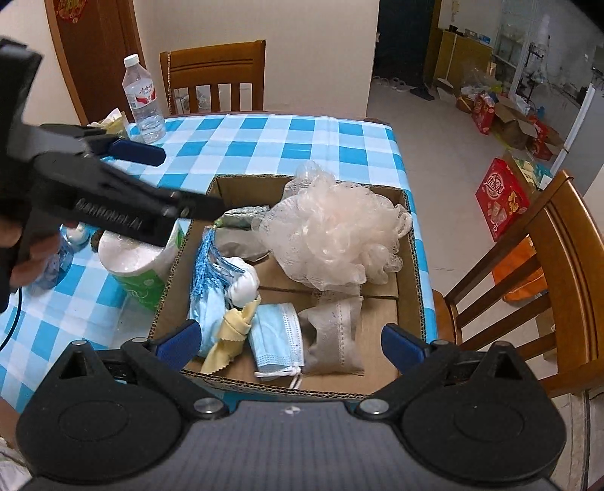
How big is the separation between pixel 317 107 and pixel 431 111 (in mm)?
1270

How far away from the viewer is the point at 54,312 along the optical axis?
0.311 m

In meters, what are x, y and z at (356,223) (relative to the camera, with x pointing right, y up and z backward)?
(0.055, 0.031, -0.239)

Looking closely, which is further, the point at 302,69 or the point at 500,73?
the point at 500,73

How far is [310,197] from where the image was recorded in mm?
273

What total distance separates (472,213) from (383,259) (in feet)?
5.210

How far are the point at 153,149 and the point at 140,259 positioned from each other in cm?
10.7

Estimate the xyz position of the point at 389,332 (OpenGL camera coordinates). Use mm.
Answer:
(48, -37, -134)

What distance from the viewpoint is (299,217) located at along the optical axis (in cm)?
26.0

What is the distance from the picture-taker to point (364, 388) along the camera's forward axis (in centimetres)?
26.0

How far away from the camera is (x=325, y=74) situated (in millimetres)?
1698

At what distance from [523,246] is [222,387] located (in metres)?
1.436

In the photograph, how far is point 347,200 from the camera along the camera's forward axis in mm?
250

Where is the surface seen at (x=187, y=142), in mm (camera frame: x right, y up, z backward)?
(-230, 252, -542)

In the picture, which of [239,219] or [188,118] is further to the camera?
[188,118]

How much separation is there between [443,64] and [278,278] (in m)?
3.578

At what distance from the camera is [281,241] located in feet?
0.870

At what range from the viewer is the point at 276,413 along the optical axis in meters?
0.060

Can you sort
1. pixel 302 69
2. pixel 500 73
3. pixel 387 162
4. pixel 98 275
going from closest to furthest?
pixel 98 275 → pixel 387 162 → pixel 302 69 → pixel 500 73

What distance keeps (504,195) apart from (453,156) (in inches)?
28.72

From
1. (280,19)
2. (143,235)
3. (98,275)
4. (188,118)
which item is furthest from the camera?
(280,19)

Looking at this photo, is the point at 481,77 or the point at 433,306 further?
the point at 481,77

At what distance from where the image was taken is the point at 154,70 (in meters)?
1.687
